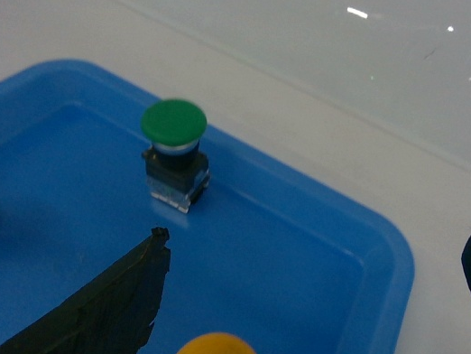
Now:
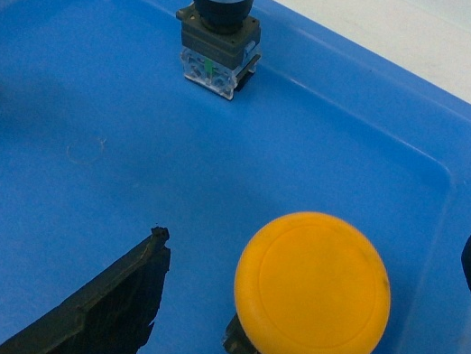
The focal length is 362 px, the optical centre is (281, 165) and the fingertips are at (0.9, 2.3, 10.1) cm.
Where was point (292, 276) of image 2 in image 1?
out of view
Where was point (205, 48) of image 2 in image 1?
[163, 179]
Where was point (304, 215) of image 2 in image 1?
[212, 336]
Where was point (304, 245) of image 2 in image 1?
out of view
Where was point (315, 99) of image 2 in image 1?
[255, 206]
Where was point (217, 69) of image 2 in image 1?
[174, 192]
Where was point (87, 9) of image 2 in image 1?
[74, 136]
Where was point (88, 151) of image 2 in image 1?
[69, 265]
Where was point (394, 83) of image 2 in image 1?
[314, 197]
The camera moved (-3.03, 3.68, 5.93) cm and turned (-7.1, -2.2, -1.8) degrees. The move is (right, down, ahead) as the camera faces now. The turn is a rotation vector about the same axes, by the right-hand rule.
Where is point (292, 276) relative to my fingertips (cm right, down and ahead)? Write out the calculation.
In image 1: out of view, so can't triangulate
Depth ≈ 8.5 cm
Right of the camera = (x - centre x) × depth / focal length = (292 - 281) × 8.5 / 362 = 0.3 cm
Down from the camera = (y - centre y) × depth / focal length = (276 - 165) × 8.5 / 362 = 2.6 cm
From the fingertips = (right, down, depth) - fingertips = (0.3, 2.6, 8.5) - (0.9, 2.3, 10.1) = (-0.6, 0.3, -1.6) cm
Would closing now pinch that exact spot? yes
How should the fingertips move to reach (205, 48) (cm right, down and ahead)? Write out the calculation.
In image 1: (163, 179)
Lens distortion: small
With the camera's turn undone = (163, 179) rotated by (7.1, 2.2, 1.8) degrees = (178, 131)
Disparity in y = 131 - 48 = 83 px
Pixels from centre = 131 - 165 = -34 px
Depth = (focal length × move down - pixels from centre × move ahead) / disparity = (362 × 3.68 - (-34) × 5.93) / 83 = (1332.16 - (-201.62)) / 83 = 1533.78 / 83 = 18.5 cm
Right of the camera = (x - centre x) × depth / focal length = (205 - 281) × 18.5 / 362 = -3.9 cm
Down from the camera = (y - centre y) × depth / focal length = (48 - 165) × 18.5 / 362 = -6.0 cm
From the fingertips = (right, down, depth) - fingertips = (-3.9, -6.0, 18.5) - (0.9, 2.3, 10.1) = (-4.8, -8.3, 8.4) cm
Would closing now pinch that exact spot? no
